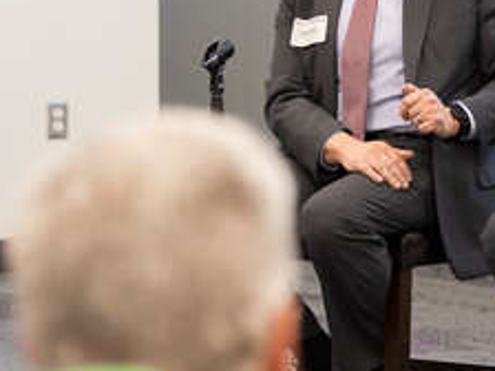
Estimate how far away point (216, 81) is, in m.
13.11
